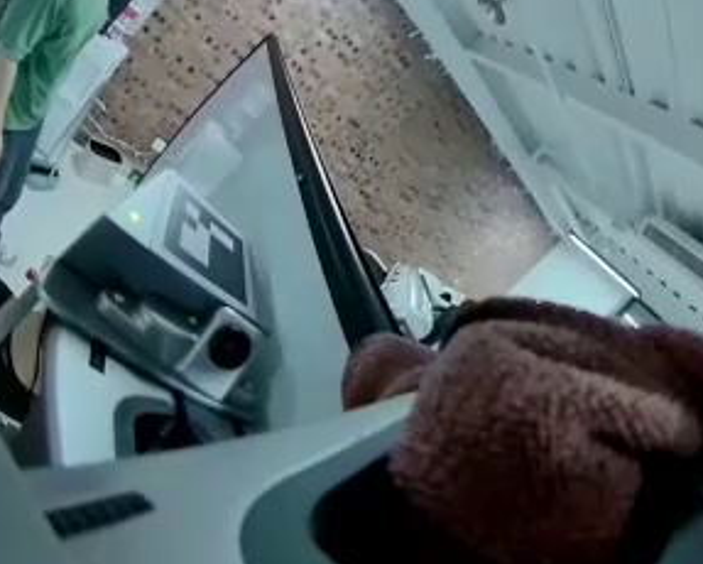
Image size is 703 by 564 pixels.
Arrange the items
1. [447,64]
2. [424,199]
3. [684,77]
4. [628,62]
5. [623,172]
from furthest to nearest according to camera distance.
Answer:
[424,199]
[447,64]
[623,172]
[628,62]
[684,77]

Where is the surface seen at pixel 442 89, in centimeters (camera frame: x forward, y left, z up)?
(291.9, -71.5, 167.9)

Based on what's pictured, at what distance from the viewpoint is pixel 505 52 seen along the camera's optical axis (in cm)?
230.6

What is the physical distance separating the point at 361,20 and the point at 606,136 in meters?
2.06

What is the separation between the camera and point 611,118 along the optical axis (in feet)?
4.93

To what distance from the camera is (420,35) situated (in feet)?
8.39

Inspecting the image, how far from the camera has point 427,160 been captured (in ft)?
11.13

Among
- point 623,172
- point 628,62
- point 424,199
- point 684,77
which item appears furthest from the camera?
point 424,199

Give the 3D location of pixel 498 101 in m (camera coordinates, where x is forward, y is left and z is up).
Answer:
(3.087, -1.332, 1.728)

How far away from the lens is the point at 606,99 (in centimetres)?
154.7

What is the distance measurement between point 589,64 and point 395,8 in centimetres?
157.8

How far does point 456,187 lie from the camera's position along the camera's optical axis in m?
3.69

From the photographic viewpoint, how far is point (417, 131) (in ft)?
10.33

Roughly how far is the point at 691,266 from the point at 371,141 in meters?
2.72

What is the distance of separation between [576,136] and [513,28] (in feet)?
3.60

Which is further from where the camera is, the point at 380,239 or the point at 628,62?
the point at 380,239

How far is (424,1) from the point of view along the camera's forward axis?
2.36m

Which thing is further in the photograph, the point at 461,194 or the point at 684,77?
the point at 461,194

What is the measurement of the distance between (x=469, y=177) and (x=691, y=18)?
9.608 feet

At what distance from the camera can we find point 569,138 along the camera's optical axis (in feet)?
8.80

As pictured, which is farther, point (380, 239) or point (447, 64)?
point (380, 239)

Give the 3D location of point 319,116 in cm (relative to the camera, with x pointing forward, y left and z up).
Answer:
(289.6, 30.9, 129.9)

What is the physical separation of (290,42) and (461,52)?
1427mm
